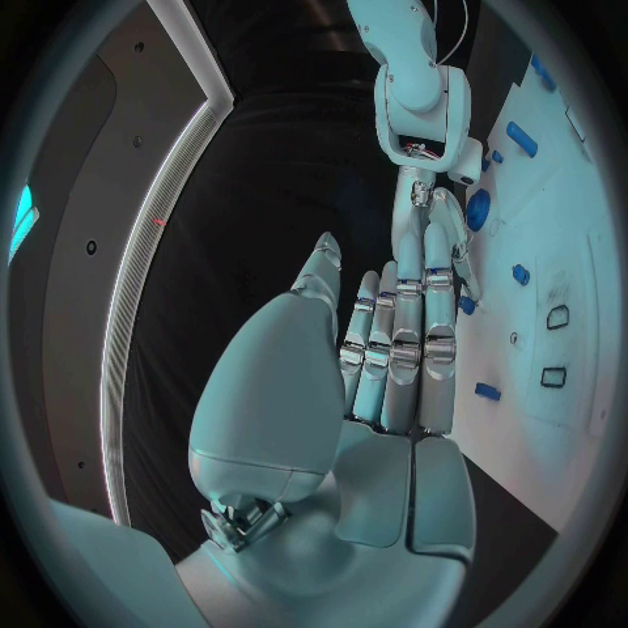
pixel [194, 264] distance from viewpoint: 79.6 centimetres.
pixel [219, 237]/pixel [376, 200] farther from lens: Pixel [219, 237].
3D dist pixel [247, 196] to pixel [170, 249]: 61.5 centimetres.
